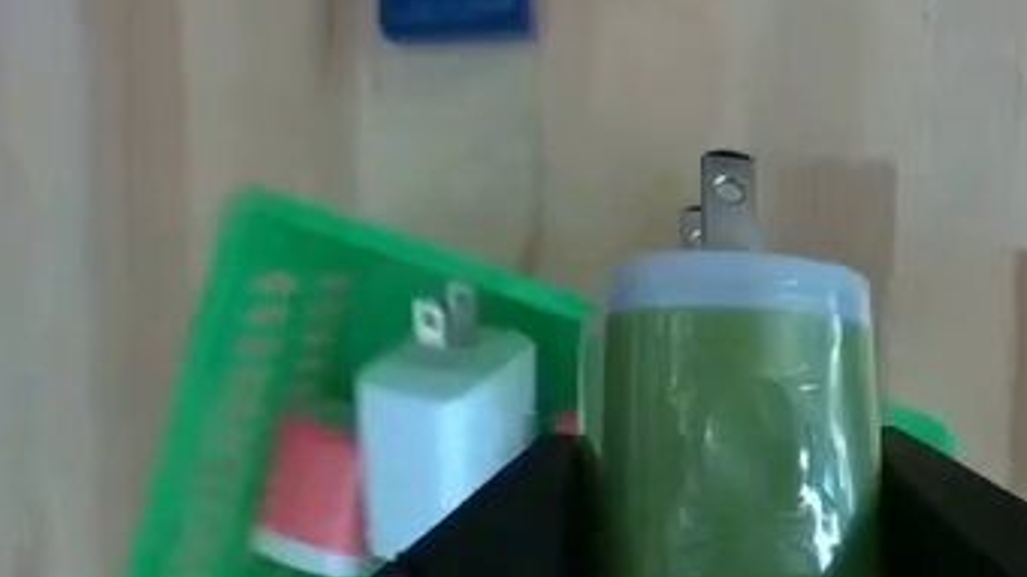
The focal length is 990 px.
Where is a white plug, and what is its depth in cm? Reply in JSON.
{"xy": [442, 424], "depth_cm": 20.8}
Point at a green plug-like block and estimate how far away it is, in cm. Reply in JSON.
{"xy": [726, 463], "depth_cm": 9.0}
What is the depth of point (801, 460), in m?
0.090
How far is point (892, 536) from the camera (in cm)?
9.2
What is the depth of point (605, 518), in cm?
9.2
